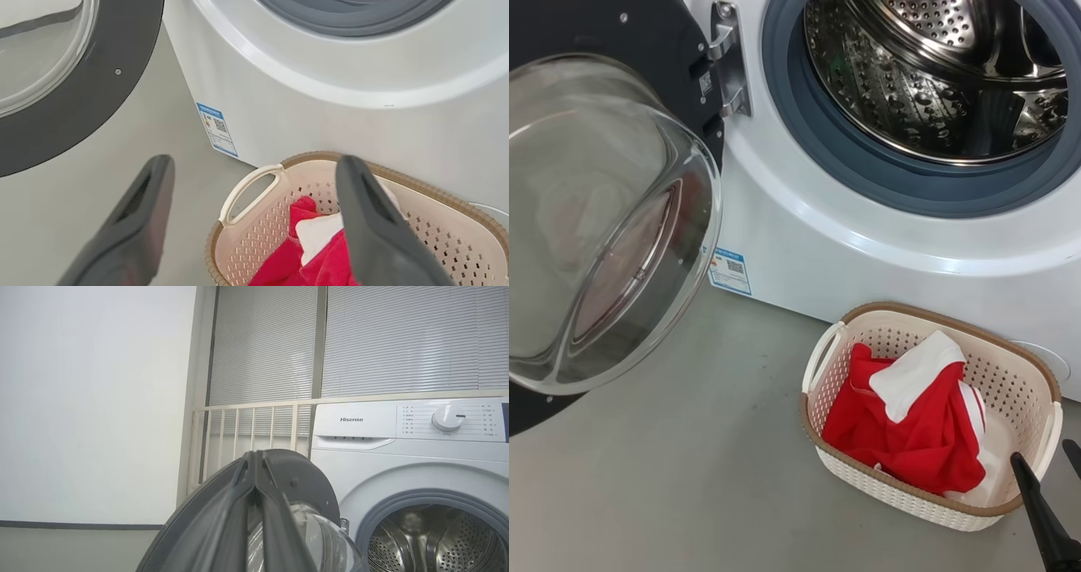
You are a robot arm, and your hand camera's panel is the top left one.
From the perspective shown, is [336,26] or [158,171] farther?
[336,26]

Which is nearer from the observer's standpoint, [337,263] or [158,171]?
[158,171]

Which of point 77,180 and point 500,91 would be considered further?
point 77,180

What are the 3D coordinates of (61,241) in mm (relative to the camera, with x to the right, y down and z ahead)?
(-354, 179, 737)

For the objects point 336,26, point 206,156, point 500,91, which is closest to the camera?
point 500,91

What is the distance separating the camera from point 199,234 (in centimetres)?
67.9

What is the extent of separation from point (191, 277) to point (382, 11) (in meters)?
0.454

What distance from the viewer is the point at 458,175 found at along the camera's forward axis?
444 mm

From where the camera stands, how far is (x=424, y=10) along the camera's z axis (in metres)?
0.371

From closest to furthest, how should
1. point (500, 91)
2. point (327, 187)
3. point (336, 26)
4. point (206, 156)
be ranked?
point (500, 91) → point (336, 26) → point (327, 187) → point (206, 156)

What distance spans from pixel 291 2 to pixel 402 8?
0.453 feet

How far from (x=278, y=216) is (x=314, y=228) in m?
0.092

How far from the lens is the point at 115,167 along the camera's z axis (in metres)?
0.870

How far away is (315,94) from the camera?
1.674 ft

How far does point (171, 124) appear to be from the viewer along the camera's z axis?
948mm

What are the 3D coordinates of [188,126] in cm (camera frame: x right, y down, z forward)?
(-15.3, -3.7, 92.8)

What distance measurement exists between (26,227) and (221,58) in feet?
1.729

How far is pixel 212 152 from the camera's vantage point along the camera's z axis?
839 millimetres

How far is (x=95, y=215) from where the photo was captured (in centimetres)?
76.5

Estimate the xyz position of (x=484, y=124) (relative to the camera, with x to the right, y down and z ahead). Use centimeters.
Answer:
(21.3, -1.7, 38.5)

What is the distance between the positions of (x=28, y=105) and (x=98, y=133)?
541mm

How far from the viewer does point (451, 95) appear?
0.387 metres

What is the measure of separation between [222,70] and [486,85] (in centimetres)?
35.6
